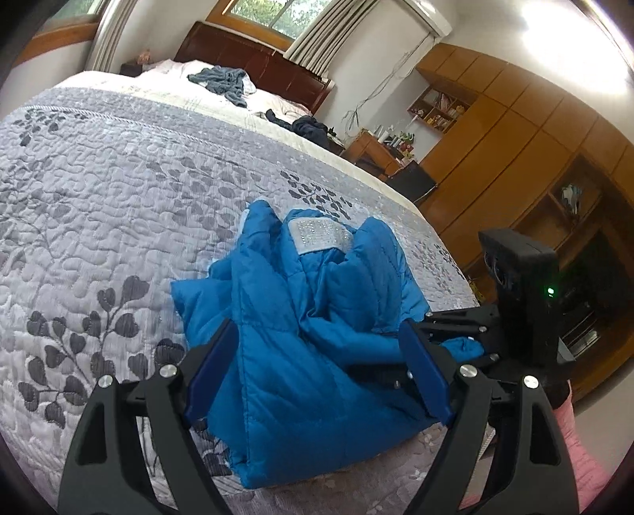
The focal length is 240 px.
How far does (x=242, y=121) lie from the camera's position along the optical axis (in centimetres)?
54.1

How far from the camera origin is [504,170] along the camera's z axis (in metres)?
1.355

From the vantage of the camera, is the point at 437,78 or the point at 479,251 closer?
the point at 479,251

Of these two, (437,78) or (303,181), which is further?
(437,78)

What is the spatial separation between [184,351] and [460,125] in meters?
2.452

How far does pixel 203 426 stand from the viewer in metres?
0.135

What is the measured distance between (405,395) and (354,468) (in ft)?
0.322

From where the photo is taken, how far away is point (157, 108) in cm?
35.5

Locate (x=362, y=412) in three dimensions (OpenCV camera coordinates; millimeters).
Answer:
(32, 109, 151)

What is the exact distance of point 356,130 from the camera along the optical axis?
283.9cm

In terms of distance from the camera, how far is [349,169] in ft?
2.552

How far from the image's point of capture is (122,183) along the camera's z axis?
21.4 centimetres

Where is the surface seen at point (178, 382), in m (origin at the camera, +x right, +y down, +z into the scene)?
(-0.049, 0.042, 0.067)

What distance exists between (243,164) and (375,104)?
3.019 metres

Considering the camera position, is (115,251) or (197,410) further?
(115,251)

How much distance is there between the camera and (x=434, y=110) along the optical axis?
2422 mm

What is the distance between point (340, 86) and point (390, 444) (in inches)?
123.84
